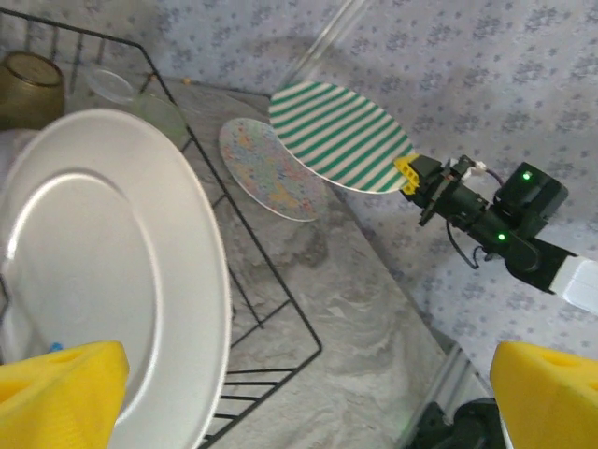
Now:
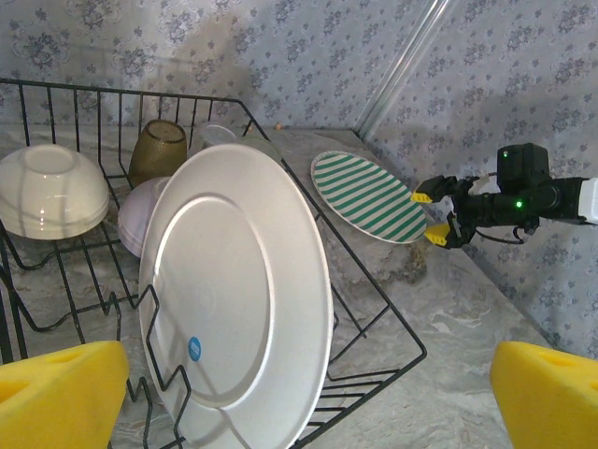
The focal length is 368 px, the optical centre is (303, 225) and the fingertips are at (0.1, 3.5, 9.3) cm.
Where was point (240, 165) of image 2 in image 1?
[129, 141]
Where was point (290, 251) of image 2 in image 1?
[184, 259]
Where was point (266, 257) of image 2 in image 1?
[155, 262]
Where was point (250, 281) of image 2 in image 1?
[134, 286]
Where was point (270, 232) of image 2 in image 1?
[162, 232]
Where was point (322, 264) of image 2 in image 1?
[222, 275]
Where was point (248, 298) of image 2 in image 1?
[129, 305]
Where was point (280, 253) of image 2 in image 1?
[173, 259]
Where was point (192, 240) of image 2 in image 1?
[61, 225]
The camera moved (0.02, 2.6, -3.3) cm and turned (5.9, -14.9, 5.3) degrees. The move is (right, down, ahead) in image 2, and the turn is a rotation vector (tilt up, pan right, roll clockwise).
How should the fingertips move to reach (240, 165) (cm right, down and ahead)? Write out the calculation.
Same point in image 1: (129, 141)
Lens distortion: small
With the camera's turn undone = (129, 141) rotated by (-5.9, 14.9, -5.3) degrees = (233, 196)
Shift in y = 196 - 165 = 31 px
Pixels from centre = 196 - 225 = -29 px
Depth = (focal length · move down - pixels from centre · move ahead) / shift = (368 · 2.6 - (-29) · (-3.3)) / 31 = (956.8 - 95.7) / 31 = 861.1 / 31 = 27.8 cm
Right of the camera = (x - centre x) · depth / focal length = (240 - 303) · 27.8 / 368 = -4.8 cm
Down from the camera = (y - centre y) · depth / focal length = (165 - 225) · 27.8 / 368 = -4.5 cm
Offset = (right, down, depth) - fingertips = (-4.8, -4.5, 27.8) - (0.1, 3.5, 9.3) = (-4.9, -8.0, 18.5) cm
Is that point where the fingertips would close? no
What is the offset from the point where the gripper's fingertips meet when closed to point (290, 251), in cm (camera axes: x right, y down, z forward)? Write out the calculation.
Same point in image 1: (184, 259)
Lens distortion: small
With the camera's turn undone = (184, 259) rotated by (-5.9, 14.9, -5.3) degrees = (288, 302)
Shift in y = 302 - 251 = 51 px
Pixels from centre = 302 - 225 = 77 px
Depth = (focal length · move down - pixels from centre · move ahead) / shift = (368 · 2.6 - 77 · (-3.3)) / 51 = (956.8 - (-254.1)) / 51 = 1210.9 / 51 = 23.7 cm
Right of the camera = (x - centre x) · depth / focal length = (290 - 303) · 23.7 / 368 = -0.8 cm
Down from the camera = (y - centre y) · depth / focal length = (251 - 225) · 23.7 / 368 = 1.7 cm
Offset = (right, down, depth) - fingertips = (-0.8, 1.7, 23.7) - (0.1, 3.5, 9.3) = (-0.9, -1.8, 14.4) cm
Is that point where the fingertips would close? no
